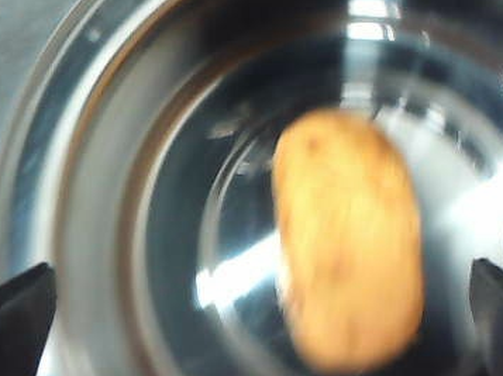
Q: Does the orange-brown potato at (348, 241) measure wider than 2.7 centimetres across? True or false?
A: True
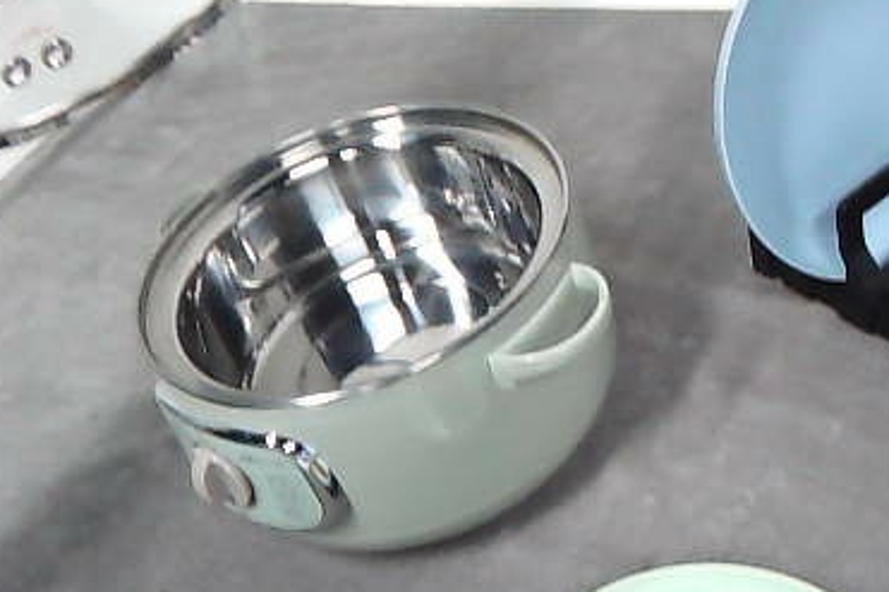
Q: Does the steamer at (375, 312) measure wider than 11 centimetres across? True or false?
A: True
